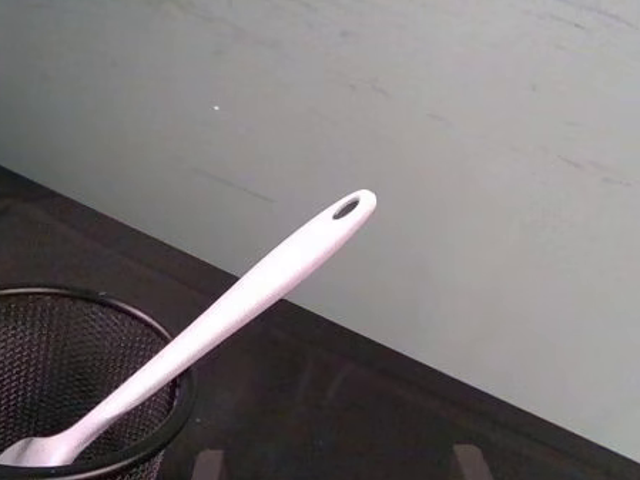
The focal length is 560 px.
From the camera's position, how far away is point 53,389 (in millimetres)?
216

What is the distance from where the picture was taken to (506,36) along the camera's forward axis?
614mm

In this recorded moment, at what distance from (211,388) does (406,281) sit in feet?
1.44

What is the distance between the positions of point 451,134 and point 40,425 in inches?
21.80

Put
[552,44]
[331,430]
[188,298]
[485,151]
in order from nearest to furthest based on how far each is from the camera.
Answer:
[331,430]
[188,298]
[552,44]
[485,151]

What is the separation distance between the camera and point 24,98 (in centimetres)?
80.7

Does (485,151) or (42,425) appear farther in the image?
(485,151)

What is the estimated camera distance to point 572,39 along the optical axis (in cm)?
59.7

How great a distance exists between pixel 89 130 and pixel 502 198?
0.57 meters

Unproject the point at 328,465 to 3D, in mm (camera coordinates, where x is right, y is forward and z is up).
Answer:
(5, 320, -130)

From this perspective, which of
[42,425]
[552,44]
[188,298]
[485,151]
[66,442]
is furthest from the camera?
[485,151]

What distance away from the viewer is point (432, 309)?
2.445 ft

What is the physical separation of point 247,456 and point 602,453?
0.842 feet

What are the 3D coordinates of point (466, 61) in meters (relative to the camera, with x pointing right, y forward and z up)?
(0.162, 0.633, 0.197)

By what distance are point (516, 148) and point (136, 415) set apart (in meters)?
0.56

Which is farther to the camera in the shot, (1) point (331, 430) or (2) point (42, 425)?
(1) point (331, 430)

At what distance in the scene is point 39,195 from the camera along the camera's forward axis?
1.478 ft

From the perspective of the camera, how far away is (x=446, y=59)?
0.64m

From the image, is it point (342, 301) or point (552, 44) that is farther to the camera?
point (342, 301)

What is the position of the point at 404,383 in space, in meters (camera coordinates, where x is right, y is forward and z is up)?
(0.060, 0.401, -0.103)

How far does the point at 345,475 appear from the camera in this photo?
318 millimetres

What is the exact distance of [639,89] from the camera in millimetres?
596

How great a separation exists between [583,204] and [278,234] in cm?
37.7
